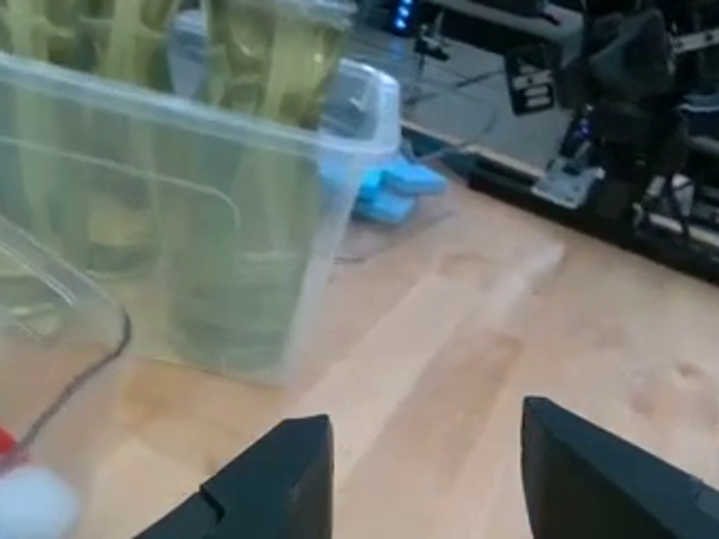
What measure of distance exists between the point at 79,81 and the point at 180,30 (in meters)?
0.12

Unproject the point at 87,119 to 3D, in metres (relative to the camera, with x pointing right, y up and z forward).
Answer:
(-0.119, 0.065, 0.301)

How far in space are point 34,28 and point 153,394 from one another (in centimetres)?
19.0

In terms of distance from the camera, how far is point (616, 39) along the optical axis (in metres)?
0.53

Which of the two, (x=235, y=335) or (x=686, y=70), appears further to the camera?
(x=686, y=70)

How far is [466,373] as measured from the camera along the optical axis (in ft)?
1.46

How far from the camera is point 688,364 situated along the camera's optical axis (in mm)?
533

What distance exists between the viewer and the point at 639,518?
0.07 m

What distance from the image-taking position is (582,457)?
0.266 feet

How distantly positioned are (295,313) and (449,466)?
11.5 centimetres

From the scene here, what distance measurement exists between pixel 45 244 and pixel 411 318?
249 mm

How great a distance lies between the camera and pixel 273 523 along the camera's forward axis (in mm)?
67

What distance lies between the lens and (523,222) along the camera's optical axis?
2.381ft

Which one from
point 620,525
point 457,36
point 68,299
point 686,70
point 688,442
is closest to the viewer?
point 620,525

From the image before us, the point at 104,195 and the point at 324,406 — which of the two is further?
the point at 324,406

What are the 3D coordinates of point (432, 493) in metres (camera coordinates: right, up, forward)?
(0.036, -0.112, 0.337)

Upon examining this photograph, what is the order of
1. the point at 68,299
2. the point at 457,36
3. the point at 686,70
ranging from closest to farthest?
the point at 68,299 < the point at 686,70 < the point at 457,36

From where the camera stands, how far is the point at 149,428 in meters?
0.33

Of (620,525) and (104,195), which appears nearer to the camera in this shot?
(620,525)

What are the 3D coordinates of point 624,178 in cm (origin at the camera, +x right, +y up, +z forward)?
(27.7, 9.4, 72.0)

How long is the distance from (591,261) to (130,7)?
481mm

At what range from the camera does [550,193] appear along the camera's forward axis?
0.77 m

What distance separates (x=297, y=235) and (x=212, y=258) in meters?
0.04
